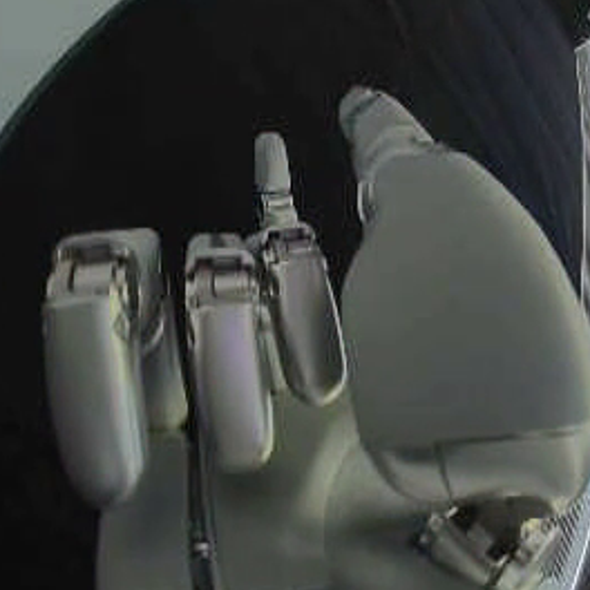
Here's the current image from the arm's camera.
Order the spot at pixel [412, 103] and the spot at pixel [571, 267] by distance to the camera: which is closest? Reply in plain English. Looking at the spot at pixel [412, 103] and the spot at pixel [571, 267], the camera sits closer to the spot at pixel [412, 103].
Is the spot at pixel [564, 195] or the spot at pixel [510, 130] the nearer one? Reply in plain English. The nearer to the camera, of the spot at pixel [564, 195] and the spot at pixel [510, 130], is the spot at pixel [510, 130].
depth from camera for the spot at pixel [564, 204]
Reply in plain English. The distance from the camera to the spot at pixel [564, 204] is 110.7 cm.
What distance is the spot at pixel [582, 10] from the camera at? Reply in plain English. The z-distance from the camera to the spot at pixel [582, 10] is 121.9 cm.
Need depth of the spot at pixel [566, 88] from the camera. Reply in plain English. Relative to the camera, the spot at pixel [566, 88] sits at a depth of 126.1 cm.
